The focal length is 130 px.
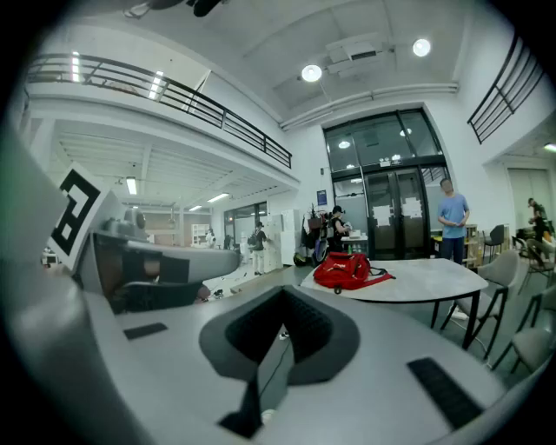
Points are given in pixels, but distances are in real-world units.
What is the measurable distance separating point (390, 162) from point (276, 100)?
3988 mm

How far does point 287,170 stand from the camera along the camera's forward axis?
343.6 cm

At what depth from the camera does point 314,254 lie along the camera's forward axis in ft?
10.895

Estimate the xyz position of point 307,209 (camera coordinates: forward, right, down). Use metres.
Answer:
(3.874, 0.732, -0.376)

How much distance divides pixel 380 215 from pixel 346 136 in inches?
104.70

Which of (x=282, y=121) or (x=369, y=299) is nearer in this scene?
(x=369, y=299)

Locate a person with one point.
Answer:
(453, 221)

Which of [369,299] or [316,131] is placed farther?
[316,131]

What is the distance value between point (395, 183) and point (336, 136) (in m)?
2.363

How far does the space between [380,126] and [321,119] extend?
6.240 ft

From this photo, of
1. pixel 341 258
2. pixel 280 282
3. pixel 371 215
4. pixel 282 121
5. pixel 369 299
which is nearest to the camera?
pixel 369 299

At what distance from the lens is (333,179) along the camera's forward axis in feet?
12.347

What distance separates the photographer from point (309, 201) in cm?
385.6

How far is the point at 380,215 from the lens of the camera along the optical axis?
10.162ft

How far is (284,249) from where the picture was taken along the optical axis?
3.832 meters

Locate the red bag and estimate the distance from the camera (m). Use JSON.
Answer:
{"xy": [345, 268], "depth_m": 0.806}

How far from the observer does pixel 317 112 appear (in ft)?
11.200

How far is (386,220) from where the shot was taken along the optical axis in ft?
9.863

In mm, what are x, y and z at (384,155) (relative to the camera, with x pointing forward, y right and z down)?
(2930, 2875, -1880)
